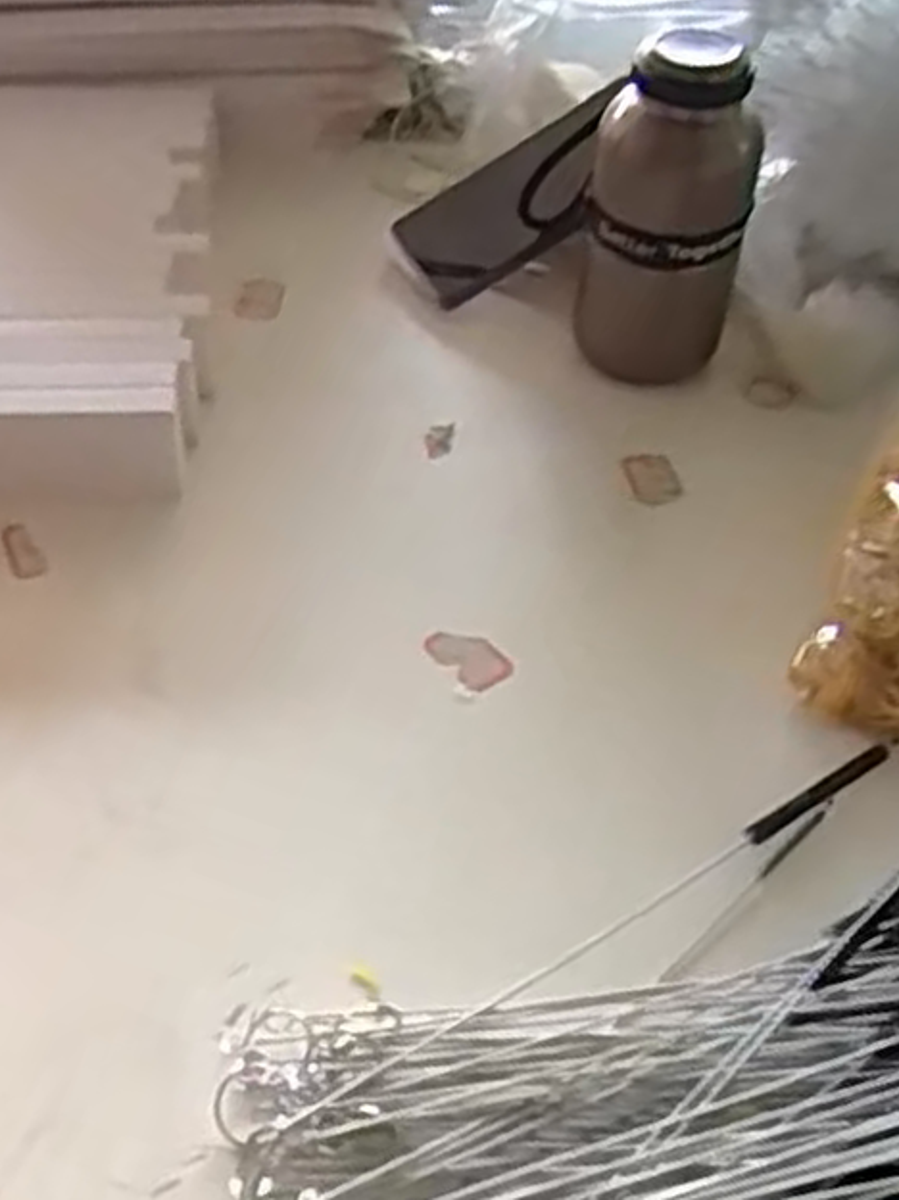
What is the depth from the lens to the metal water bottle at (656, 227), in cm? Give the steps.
Edges: (699, 31), (636, 384)
Physical size parallel to the image plane ~ 17.6 cm
Apparent size = sqrt((699 - 636)**2 + (384 - 31)**2) = 359 px
Focal length ~ 1390 px
Depth = focal length * physical size / apparent size = 1390 * 17.6 / 359 = 68.1 cm
